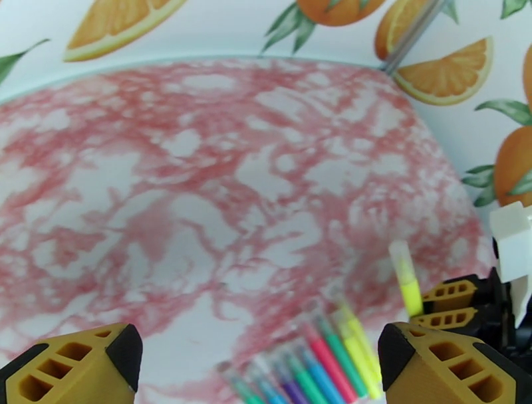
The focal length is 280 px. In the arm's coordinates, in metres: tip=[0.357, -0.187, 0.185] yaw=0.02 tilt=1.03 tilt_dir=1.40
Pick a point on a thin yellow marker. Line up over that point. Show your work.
Thin yellow marker: at (401, 260)
Spot straight below the gripper: (203, 347)
Error right in the picture ≈ 0.125 m
Error up in the picture ≈ 0.058 m
Picture right, in the arm's axes = (cos(yaw), sin(yaw)) = (cos(0.02), sin(0.02)) = (1.000, 0.020)
Picture up, in the arm's axes = (-sin(yaw), cos(yaw)) = (-0.020, 1.000)
Move = error right × picture right + error up × picture up = 0.125 × (1.000, 0.020) + 0.058 × (-0.020, 1.000) = (0.124, 0.061) m
Target = tip + move = (0.357, -0.187) + (0.124, 0.061) = (0.481, -0.126) m
Length of the move = √(0.124² + 0.061²) = 0.138 m
Lined up to begin with (within 0.02 m)? 0.138 ≥ 0.02, so no
